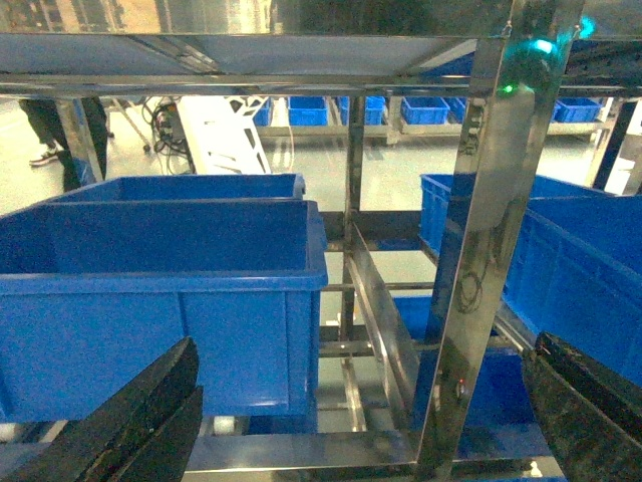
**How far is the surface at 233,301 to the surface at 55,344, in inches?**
7.3 in.

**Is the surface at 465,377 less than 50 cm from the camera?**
Yes.

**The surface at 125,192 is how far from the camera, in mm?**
1011 mm.

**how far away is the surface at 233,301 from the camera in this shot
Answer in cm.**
38.6 cm.

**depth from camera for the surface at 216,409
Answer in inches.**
17.2 in.

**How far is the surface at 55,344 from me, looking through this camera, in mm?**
398 mm.

